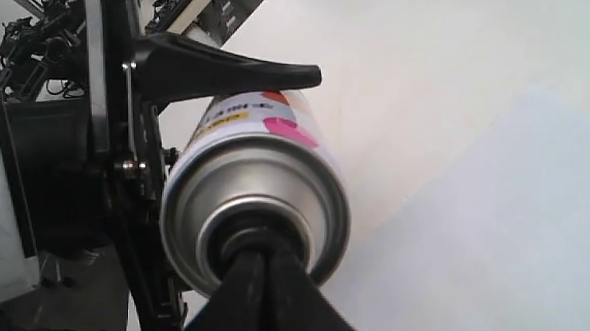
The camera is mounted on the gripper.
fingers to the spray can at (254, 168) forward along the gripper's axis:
0.023 m
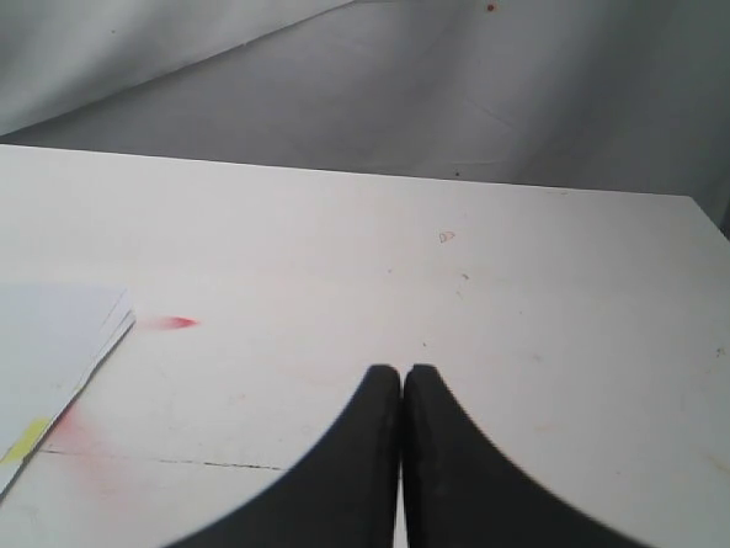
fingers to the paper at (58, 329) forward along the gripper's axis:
0.275 m
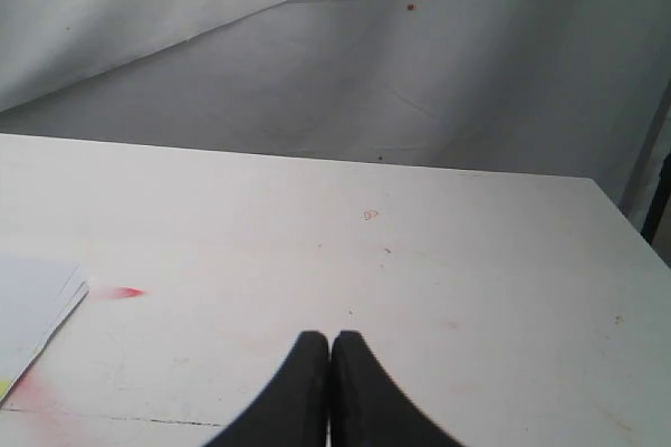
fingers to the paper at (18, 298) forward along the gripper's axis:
0.275 m
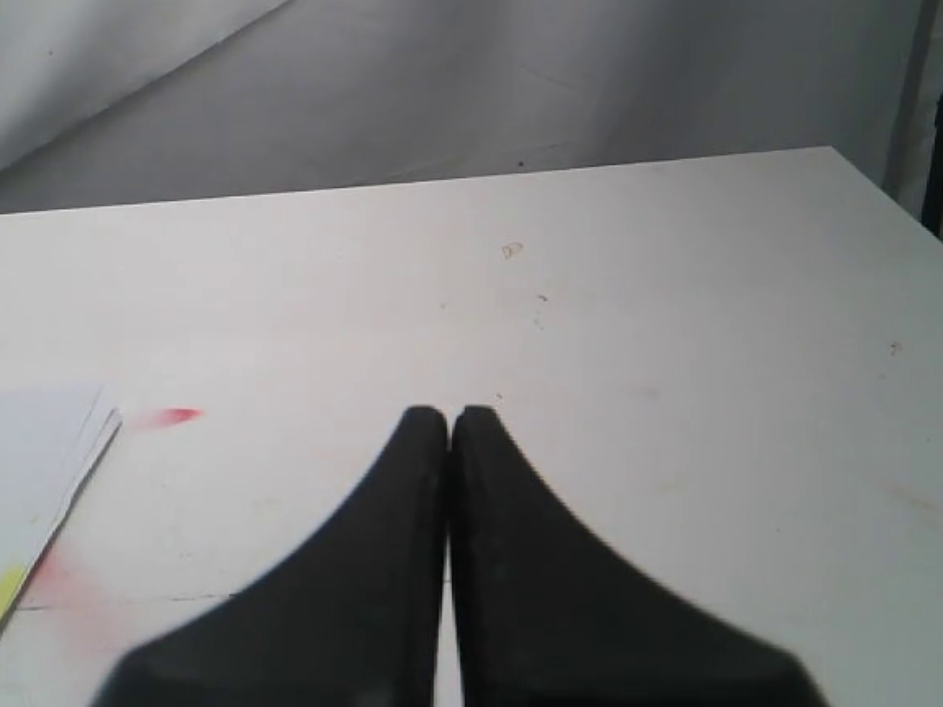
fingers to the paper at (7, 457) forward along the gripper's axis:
0.261 m
